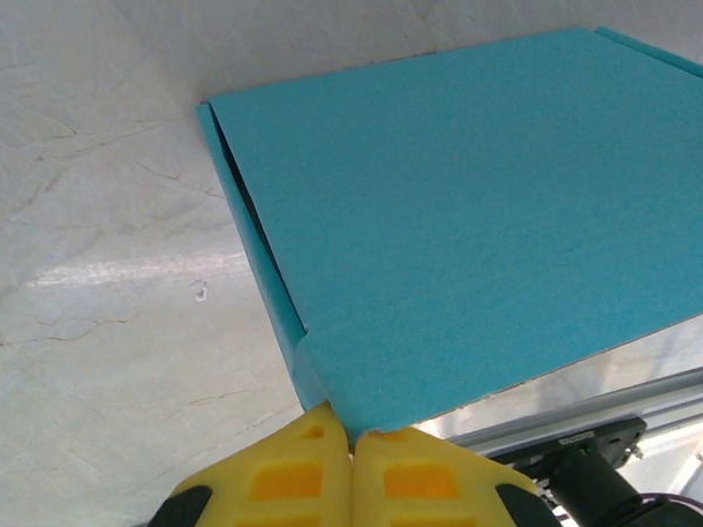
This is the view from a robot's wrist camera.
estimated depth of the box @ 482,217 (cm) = 12
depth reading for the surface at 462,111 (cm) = 16
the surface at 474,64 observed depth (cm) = 20
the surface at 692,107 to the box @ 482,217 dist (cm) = 10
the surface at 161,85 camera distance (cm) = 18
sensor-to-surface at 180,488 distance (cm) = 6
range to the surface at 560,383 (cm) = 39
